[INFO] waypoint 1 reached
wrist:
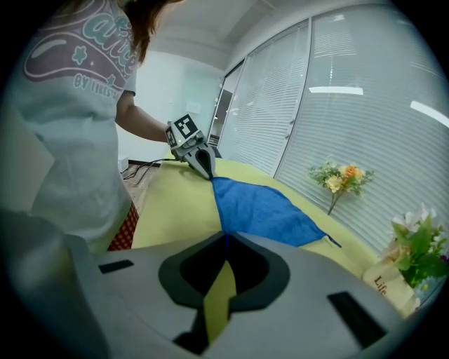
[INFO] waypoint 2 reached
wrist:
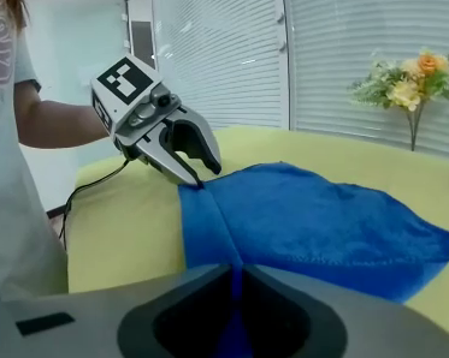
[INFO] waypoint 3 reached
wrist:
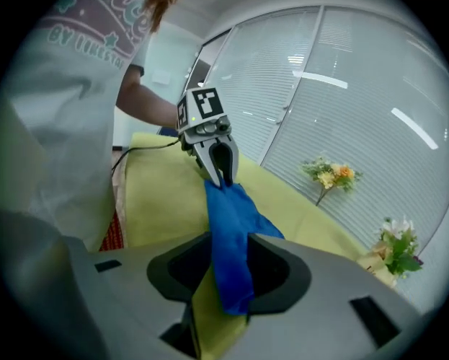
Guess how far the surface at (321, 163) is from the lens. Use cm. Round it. approx. 37 cm
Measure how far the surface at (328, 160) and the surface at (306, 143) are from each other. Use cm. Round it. approx. 14 cm
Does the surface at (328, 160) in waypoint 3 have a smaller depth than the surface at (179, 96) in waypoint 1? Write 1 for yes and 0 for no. 1
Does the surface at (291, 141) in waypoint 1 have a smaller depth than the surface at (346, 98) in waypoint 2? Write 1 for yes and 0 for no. 0
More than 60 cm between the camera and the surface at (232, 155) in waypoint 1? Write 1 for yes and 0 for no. 1
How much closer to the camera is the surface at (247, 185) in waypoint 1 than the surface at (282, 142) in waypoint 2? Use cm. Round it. 10 cm
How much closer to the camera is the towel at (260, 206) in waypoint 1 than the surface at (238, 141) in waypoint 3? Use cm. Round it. 52 cm
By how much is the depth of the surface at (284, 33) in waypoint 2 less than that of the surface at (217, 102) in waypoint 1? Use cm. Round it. 153 cm
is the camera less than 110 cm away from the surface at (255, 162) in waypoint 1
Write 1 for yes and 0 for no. 1
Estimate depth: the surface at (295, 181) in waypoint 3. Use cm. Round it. approx. 50 cm
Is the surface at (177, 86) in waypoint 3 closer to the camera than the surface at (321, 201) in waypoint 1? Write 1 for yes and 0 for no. 0
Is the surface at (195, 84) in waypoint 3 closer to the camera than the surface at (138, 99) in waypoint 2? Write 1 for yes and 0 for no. 0
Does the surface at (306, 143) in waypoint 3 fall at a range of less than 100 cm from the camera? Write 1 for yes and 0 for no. 1
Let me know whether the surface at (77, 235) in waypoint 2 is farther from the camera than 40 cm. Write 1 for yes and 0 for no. 0
